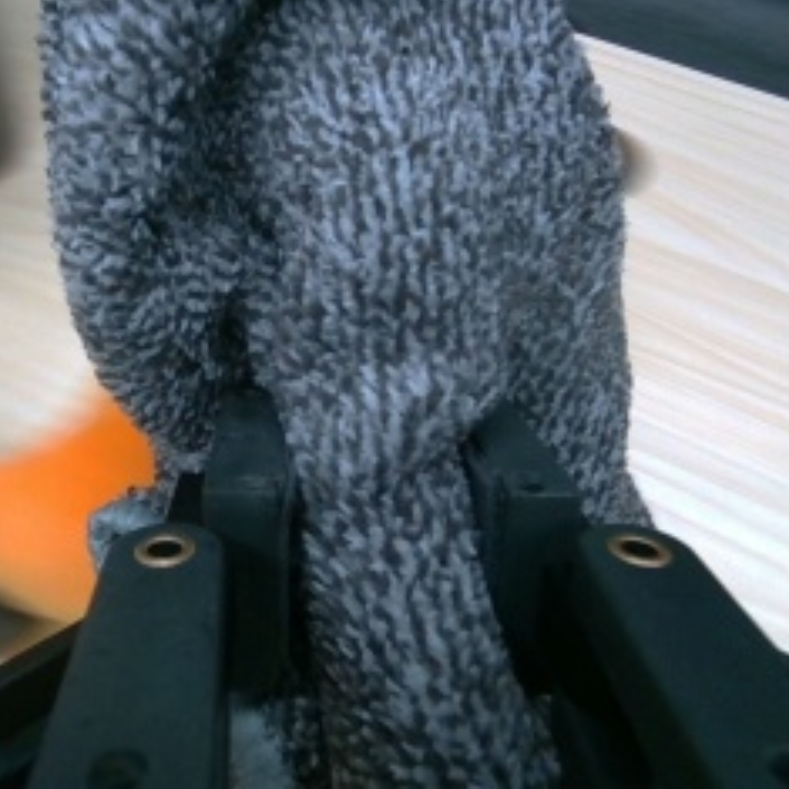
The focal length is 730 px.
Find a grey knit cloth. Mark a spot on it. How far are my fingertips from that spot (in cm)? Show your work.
Where the fingertips would meet: at (351, 442), depth ~ 11.2 cm
Grey knit cloth: at (337, 166), depth ~ 7.5 cm
Ahead = object depth - fingertip depth = 7.5 - 11.2 = -3.7 cm
Right of the fingertips ~ -0.4 cm
Down from the fingertips ~ -3.1 cm
Total distance = sqrt(ahead**2 + right**2 + down**2) = sqrt((-3.7)**2 + (-0.4)**2 + (-3.1)**2) = 4.8 cm
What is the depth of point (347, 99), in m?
0.075
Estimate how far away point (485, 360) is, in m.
0.080
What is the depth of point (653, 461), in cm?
26.6
